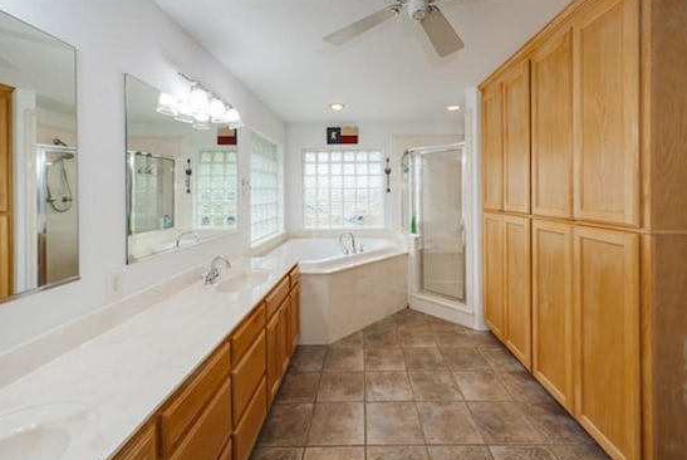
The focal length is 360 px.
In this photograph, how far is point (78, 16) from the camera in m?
1.45

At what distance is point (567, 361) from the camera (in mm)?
2067

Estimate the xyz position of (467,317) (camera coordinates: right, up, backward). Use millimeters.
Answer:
(1259, -878, -3605)

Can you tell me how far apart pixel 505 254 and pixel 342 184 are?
2665 millimetres

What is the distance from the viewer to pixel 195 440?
1.23 meters

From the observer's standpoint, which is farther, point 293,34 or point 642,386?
point 293,34

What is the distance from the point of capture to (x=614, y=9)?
5.10 feet

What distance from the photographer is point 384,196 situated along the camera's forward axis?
16.2 feet

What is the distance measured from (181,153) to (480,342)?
2.85m

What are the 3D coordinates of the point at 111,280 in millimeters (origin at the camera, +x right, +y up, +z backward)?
(-1007, -220, -1641)

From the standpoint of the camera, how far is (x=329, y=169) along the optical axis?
5.05 meters

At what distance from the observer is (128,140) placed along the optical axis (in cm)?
178

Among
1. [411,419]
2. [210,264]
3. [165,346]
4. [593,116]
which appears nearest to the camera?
[165,346]

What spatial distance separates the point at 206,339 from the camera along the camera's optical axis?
142cm

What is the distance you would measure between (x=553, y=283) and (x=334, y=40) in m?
1.91

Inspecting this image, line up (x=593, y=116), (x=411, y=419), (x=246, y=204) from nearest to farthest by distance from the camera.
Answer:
(x=593, y=116), (x=411, y=419), (x=246, y=204)

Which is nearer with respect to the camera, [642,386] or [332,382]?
[642,386]

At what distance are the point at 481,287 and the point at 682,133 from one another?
2279mm

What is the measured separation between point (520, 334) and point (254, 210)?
2717 millimetres

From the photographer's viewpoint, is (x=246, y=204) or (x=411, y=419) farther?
(x=246, y=204)

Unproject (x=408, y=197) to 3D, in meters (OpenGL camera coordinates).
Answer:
(0.83, 0.41, -4.53)

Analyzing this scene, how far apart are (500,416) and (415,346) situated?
109 centimetres

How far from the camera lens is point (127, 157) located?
1.77 metres
